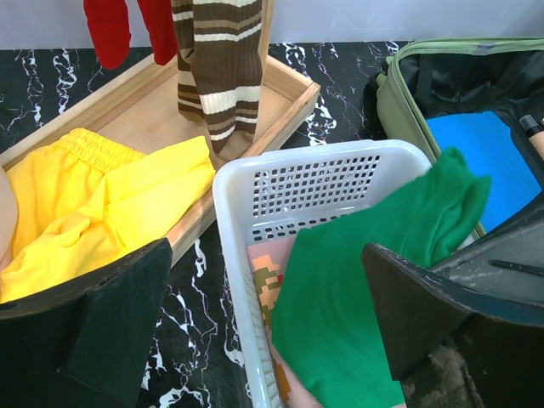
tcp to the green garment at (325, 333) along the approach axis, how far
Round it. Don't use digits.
Three centimetres
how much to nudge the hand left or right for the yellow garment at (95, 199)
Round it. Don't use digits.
Eighteen centimetres left
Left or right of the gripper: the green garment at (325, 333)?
Right
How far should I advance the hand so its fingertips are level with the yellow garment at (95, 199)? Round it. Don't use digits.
Fourteen centimetres
